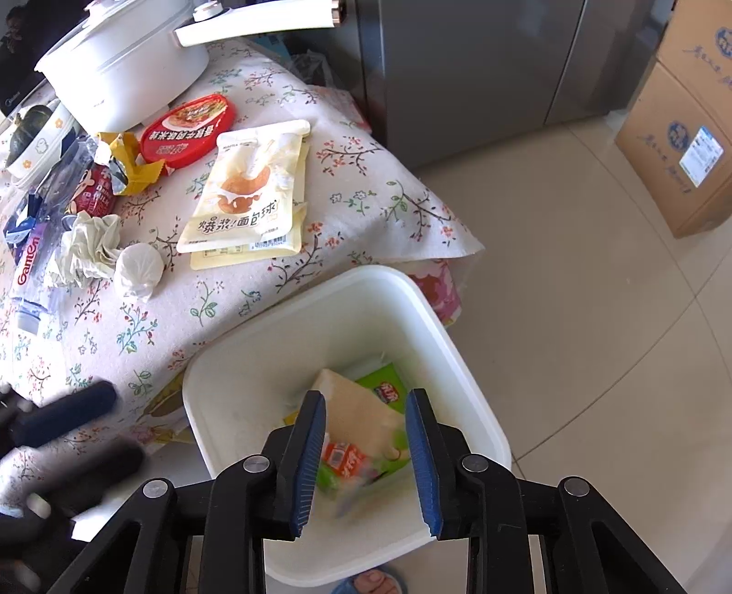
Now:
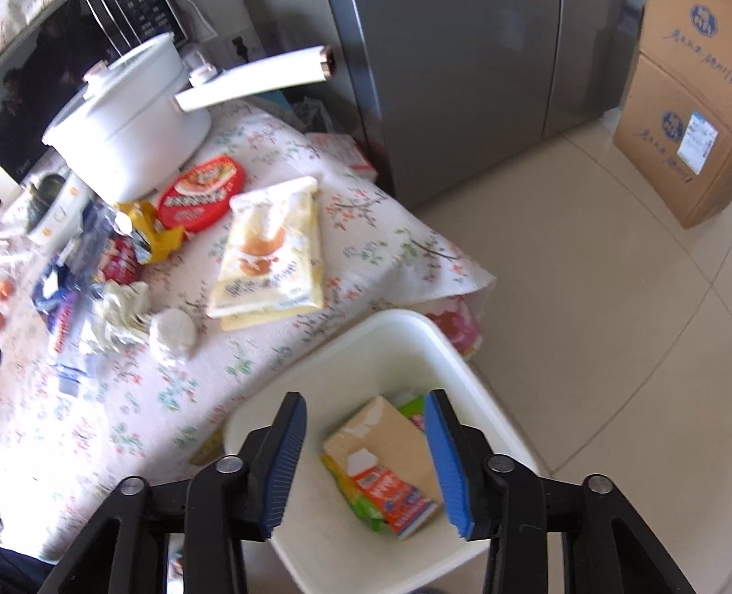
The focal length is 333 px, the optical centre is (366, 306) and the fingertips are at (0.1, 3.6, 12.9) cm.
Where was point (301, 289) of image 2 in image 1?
[279, 229]
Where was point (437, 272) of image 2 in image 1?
[426, 231]
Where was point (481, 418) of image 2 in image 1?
[459, 394]
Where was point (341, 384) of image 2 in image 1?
[311, 341]
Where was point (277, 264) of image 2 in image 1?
[257, 203]
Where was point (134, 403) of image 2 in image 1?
[92, 343]
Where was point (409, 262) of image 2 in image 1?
[398, 216]
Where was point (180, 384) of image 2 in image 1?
[141, 323]
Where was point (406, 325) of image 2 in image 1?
[386, 283]
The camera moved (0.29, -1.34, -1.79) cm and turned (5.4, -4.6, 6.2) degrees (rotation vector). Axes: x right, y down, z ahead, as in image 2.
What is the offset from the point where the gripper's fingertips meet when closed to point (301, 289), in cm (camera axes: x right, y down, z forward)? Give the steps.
Match in image 1: (279, 229)
Lens distortion: too large to triangulate
Depth by eye ~ 23.9 cm
Right of the camera = (x - centre x) * depth / focal length = (301 - 366) * 23.9 / 333 = -4.7 cm
Down from the camera = (y - centre y) * depth / focal length = (289 - 306) * 23.9 / 333 = -1.2 cm
From the fingertips = (right, down, depth) - fingertips = (-4.7, -1.2, 23.9) - (0.1, 3.6, 12.9) = (-4.8, -4.8, 11.0) cm
Would the fingertips close on that exact spot? no
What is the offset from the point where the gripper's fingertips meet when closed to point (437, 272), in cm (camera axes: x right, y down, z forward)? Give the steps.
Match in image 1: (426, 231)
Lens distortion: too large to triangulate
Depth by eye ~ 29.0 cm
Right of the camera ~ 6.3 cm
Down from the camera ~ -3.1 cm
From the fingertips = (right, down, depth) - fingertips = (6.3, -3.1, 29.0) - (0.1, 3.6, 12.9) = (6.2, -6.7, 16.1) cm
Would the fingertips close on that exact spot? no
